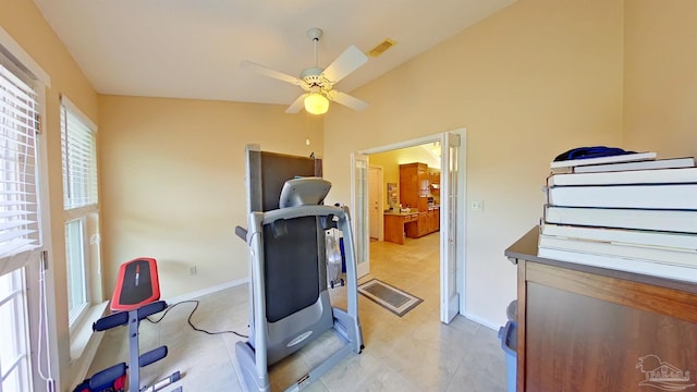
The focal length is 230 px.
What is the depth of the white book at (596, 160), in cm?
65.8
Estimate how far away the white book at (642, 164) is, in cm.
60.9
